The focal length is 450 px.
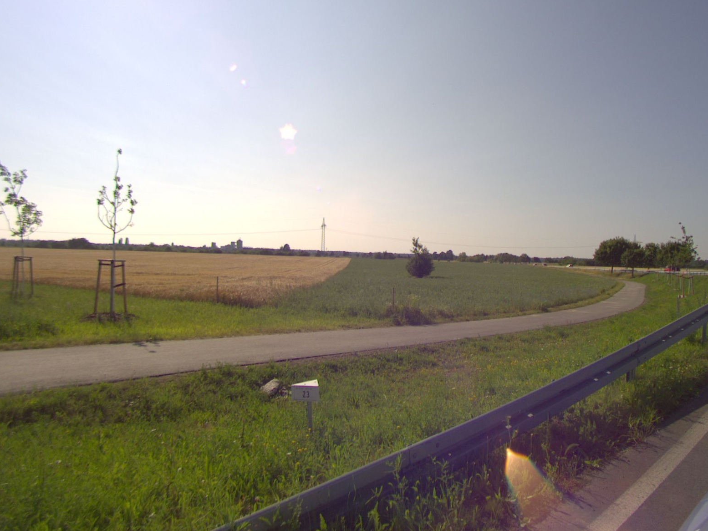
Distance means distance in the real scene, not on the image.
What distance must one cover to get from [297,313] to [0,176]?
48.6ft

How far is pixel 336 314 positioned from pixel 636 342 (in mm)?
10758

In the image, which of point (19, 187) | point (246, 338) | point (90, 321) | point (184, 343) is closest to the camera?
point (184, 343)

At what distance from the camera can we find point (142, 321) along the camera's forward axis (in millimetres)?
13584

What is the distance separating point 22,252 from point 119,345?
15.0m

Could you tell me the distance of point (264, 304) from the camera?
745 inches

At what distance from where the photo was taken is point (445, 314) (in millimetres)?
19357

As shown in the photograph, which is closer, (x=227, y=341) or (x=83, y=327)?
(x=227, y=341)

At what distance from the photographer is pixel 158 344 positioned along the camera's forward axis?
988cm

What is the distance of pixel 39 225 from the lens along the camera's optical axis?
69.9ft

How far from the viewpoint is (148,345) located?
963 cm

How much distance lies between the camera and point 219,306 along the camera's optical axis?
18.4m

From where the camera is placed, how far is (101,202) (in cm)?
1376

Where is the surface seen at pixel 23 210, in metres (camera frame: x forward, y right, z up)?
(20.05, -14.29, 2.32)

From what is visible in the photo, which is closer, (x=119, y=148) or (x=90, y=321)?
(x=90, y=321)

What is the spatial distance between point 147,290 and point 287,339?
44.8 ft

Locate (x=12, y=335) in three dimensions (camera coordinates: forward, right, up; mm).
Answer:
(9765, -7171, -1413)

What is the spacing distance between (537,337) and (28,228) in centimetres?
2157

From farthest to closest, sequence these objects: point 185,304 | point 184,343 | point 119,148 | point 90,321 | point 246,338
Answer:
point 185,304 > point 119,148 > point 90,321 > point 246,338 > point 184,343

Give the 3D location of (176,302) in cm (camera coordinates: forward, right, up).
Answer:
(1953, -751, -153)

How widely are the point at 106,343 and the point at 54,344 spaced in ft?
3.07

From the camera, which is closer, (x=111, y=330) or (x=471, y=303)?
(x=111, y=330)

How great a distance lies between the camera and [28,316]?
12.6 m
